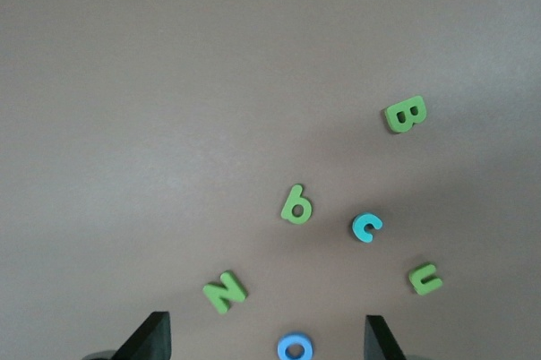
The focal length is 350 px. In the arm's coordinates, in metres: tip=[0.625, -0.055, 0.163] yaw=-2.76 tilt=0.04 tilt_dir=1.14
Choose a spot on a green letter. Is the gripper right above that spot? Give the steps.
Green letter: pixel (219, 295)
Where the gripper would land: (283, 249)
Gap right in the image ≈ -0.060 m
Gap up in the image ≈ -0.042 m
Image right, in the arm's axes = (cos(yaw), sin(yaw)) = (cos(-2.76), sin(-2.76)) = (-0.928, -0.372)
Image up, in the arm's axes = (-sin(yaw), cos(yaw)) = (0.372, -0.928)
Move = gap right · image right + gap up · image up = -0.060 · (-0.928, -0.372) + (-0.042) · (0.372, -0.928) = (0.040, 0.061) m
Goal = tip + move = (0.625, -0.055) + (0.040, 0.061) = (0.665, 0.006) m
Distance to move = √(0.040² + 0.061²) = 0.073 m
Lined up (within 0.02 m)? 0.073 ≥ 0.02, so no
